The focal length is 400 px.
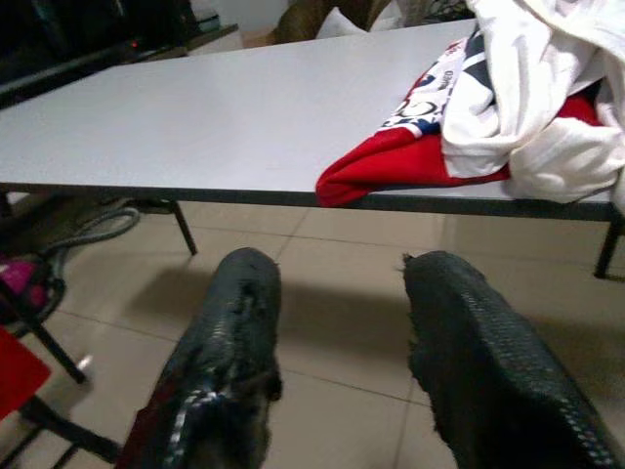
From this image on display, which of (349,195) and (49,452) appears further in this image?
(49,452)

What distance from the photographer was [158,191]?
42.6 cm

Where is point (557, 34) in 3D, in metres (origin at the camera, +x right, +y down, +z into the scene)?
(0.191, -0.153, 0.314)

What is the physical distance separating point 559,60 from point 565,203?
11.7 cm

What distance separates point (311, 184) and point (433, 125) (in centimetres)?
11.8

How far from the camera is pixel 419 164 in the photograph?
12.44 inches

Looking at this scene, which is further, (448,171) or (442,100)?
(442,100)

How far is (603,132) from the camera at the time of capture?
23.7 centimetres

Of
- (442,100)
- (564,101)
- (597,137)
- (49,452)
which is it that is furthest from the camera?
(49,452)

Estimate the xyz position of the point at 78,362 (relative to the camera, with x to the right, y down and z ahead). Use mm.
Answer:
(-682, 382, 1146)

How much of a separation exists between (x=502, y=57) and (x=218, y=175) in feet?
0.93

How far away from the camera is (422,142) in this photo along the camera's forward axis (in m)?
0.34

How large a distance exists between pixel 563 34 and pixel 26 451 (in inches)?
50.53

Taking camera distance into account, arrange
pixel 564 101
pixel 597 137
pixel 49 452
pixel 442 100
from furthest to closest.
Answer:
pixel 49 452, pixel 442 100, pixel 564 101, pixel 597 137

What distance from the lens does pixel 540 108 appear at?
0.927ft

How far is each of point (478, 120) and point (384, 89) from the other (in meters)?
0.24

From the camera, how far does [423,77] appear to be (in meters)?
0.44

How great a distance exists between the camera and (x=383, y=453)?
799 millimetres

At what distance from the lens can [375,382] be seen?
0.91 m

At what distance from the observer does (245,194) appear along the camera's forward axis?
1.254 feet

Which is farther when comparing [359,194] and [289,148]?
[289,148]

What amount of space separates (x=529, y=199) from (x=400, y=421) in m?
0.70

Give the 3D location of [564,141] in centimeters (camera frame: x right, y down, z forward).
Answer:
(15.0, -5.3, 23.9)
